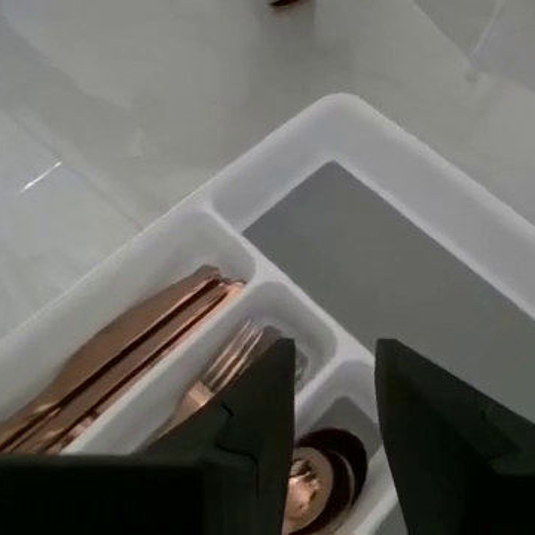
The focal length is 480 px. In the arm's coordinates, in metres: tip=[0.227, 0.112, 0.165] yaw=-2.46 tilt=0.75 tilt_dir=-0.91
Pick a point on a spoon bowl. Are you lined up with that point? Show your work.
Spoon bowl: at (324, 461)
Spot straight below the gripper: (302, 419)
Gap right in the picture ≈ 0.009 m
Gap up in the picture ≈ -0.023 m
Picture right, in the arm's axes = (cos(yaw), sin(yaw)) = (cos(-2.46), sin(-2.46)) = (-0.777, -0.630)
Picture up, in the arm's axes = (-sin(yaw), cos(yaw)) = (0.630, -0.777)
Move = gap right × picture right + gap up × picture up = 0.009 × (-0.777, -0.630) + (-0.023) × (0.630, -0.777) = (-0.021, 0.012) m
Target = tip + move = (0.227, 0.112) + (-0.021, 0.012) = (0.206, 0.124) m
Distance to move = √((-0.021)² + 0.012²) = 0.024 m
Lined up (within 0.02 m)? 0.024 ≥ 0.02, so no
